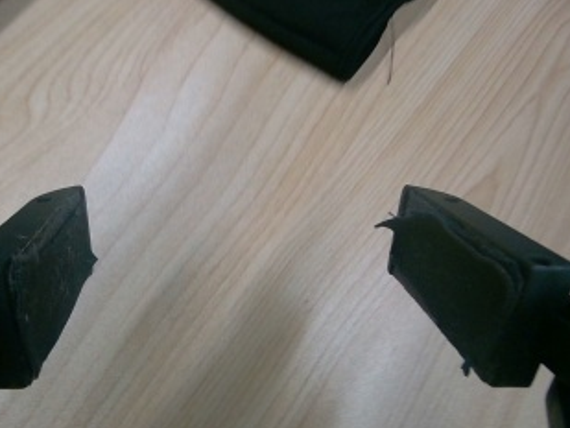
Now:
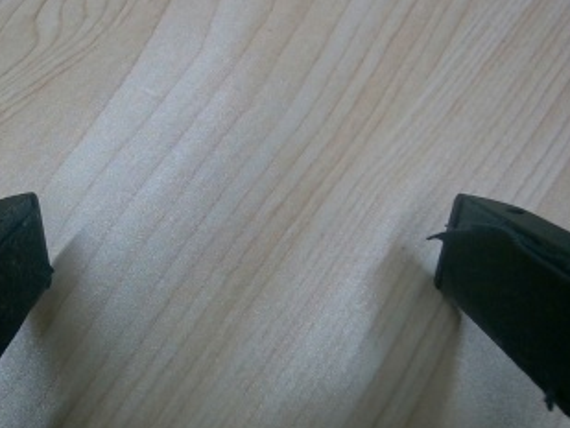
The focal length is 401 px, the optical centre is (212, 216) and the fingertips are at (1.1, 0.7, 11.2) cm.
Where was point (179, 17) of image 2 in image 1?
[146, 103]
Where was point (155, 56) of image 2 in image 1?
[126, 136]
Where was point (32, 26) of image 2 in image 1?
[24, 106]
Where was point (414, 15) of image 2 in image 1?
[332, 109]
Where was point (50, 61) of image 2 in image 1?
[40, 139]
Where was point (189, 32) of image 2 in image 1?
[153, 116]
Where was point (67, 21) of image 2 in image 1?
[54, 103]
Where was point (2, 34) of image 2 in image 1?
[0, 112]
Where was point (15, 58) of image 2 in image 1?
[11, 134]
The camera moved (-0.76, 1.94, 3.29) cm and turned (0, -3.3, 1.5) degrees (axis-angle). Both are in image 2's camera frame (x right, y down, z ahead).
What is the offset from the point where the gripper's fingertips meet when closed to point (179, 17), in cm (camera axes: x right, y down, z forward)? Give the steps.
Match in image 1: (146, 103)
Lens distortion: small
Without the rotation = (146, 103) rotated by (0, 3.3, -1.5) degrees = (167, 105)
Shift in y = 105 − 17 = 88 px
Pixels from centre = 105 − 216 = -111 px
Depth = (focal length × move down − pixels from centre × move ahead) ÷ shift = (401 × 1.94 − (-111) × 3.29) ÷ 88 = (777.94 − (-365.19)) ÷ 88 = 1143.13 ÷ 88 = 13.0 cm
Right of the camera = (x − centre x) × depth ÷ focal length = (179 − 212) × 13.0 ÷ 401 = -1.1 cm
Down from the camera = (y − centre y) × depth ÷ focal length = (17 − 216) × 13.0 ÷ 401 = -6.5 cm
Offset = (right, down, depth) − fingertips = (-1.1, -6.5, 13.0) − (1.1, 0.7, 11.2) = (-2.2, -7.2, 1.8) cm
If I closed now, would that point be between the fingertips? no
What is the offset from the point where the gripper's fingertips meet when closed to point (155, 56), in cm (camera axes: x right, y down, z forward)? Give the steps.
Match in image 1: (126, 136)
Lens distortion: small
Without the rotation = (126, 136) rotated by (0, 3.3, -1.5) degrees = (148, 139)
Shift in y = 139 − 56 = 83 px
Pixels from centre = 139 − 216 = -77 px
Depth = (focal length × move down − pixels from centre × move ahead) ÷ shift = (401 × 1.94 − (-77) × 3.29) ÷ 83 = (777.94 − (-253.33)) ÷ 83 = 1031.27 ÷ 83 = 12.4 cm
Right of the camera = (x − centre x) × depth ÷ focal length = (155 − 212) × 12.4 ÷ 401 = -1.8 cm
Down from the camera = (y − centre y) × depth ÷ focal length = (56 − 216) × 12.4 ÷ 401 = -4.9 cm
Offset = (right, down, depth) − fingertips = (-1.8, -4.9, 12.4) − (1.1, 0.7, 11.2) = (-2.9, -5.6, 1.2) cm
If I closed now, would that point be between the fingertips? no
